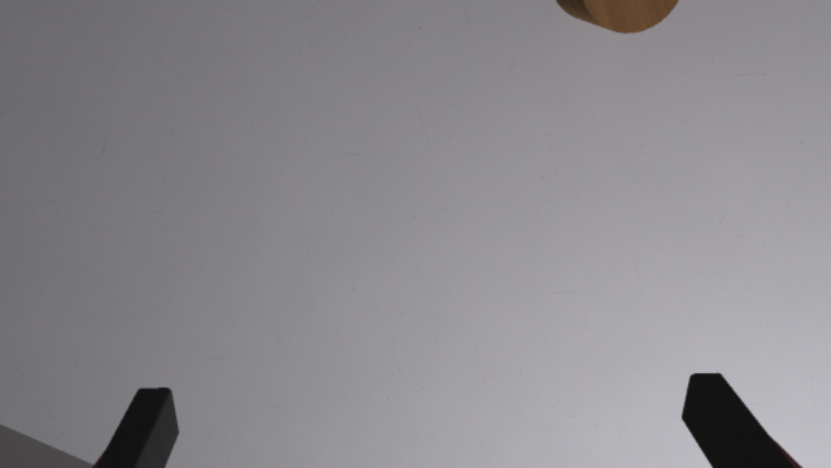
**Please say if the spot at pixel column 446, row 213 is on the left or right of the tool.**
right

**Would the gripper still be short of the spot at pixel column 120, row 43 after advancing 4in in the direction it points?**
yes

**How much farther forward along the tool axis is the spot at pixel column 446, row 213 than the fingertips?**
about 26.6cm

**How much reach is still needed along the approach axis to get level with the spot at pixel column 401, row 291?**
about 26.5cm

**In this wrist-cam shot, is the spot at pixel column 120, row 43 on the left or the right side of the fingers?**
left

